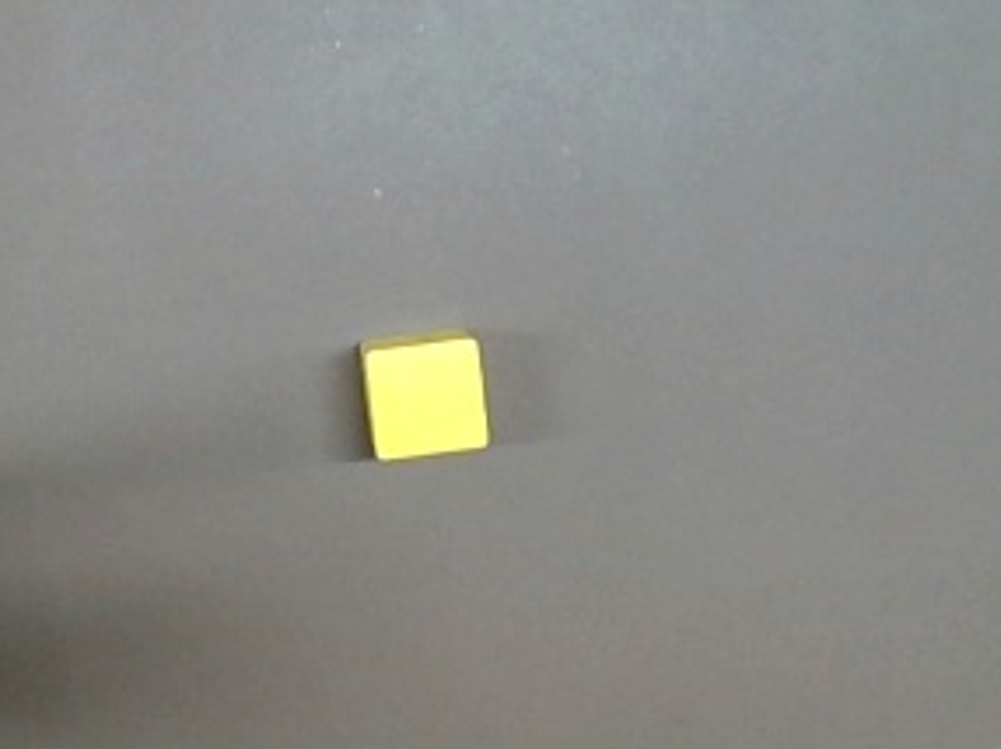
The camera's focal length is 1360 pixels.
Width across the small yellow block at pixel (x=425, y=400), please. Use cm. 5.0
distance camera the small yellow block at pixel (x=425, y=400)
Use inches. 24.1
